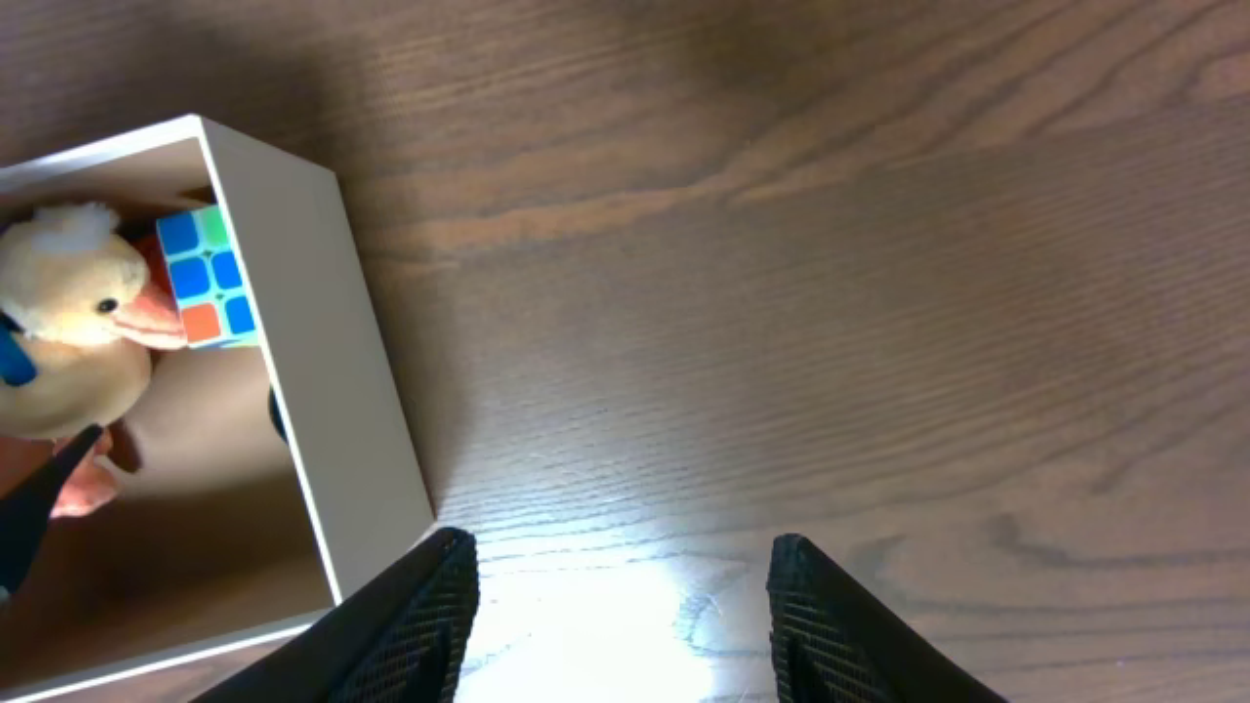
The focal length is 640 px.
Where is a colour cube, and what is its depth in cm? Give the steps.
Location: (206, 280)
Edge pixels: (186, 213), (226, 346)
Apparent size = √((226 - 186)² + (346 - 213)²) = 139 px
Real size ≈ 5.7 cm
Distance = focal length · real size / apparent size = 640 · 5.7 / 139 = 26.2 cm
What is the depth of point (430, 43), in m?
0.309
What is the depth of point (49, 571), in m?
0.317
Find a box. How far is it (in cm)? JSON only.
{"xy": [254, 526], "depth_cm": 32.6}
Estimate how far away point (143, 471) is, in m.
0.326
